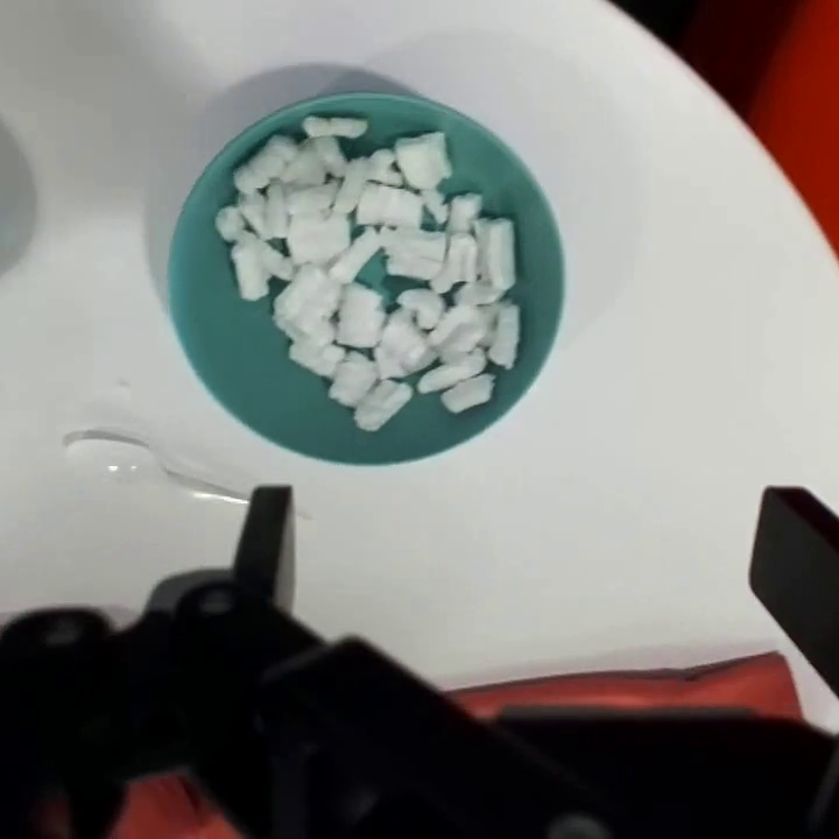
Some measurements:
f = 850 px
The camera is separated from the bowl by four hundred twenty-three millimetres.
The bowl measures one hundred seventy-five millimetres across.
